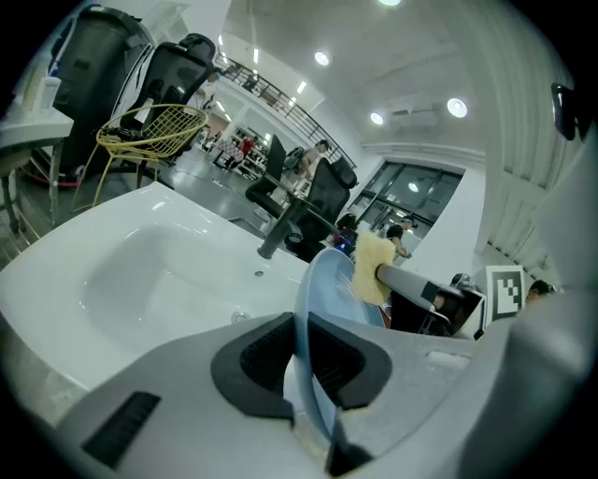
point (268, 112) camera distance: 400 cm
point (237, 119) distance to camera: 379 cm
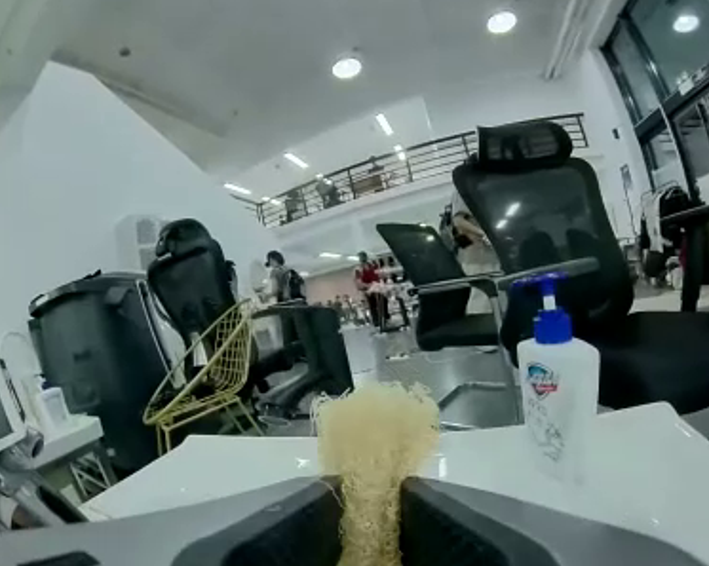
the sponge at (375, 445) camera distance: 9 cm
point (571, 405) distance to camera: 17 cm
